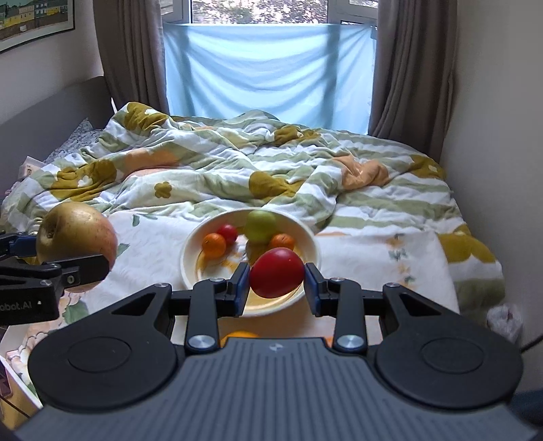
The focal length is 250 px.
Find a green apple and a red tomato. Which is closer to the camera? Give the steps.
Green apple: pixel (261, 224), depth ≈ 36.7 cm
Red tomato: pixel (278, 271), depth ≈ 12.9 cm
Compare the depths: 12.9 < 36.7
Answer: red tomato
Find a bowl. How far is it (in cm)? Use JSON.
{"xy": [197, 268], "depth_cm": 34.4}
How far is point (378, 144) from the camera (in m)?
1.137
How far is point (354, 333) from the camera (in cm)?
6.0
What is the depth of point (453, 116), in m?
0.979
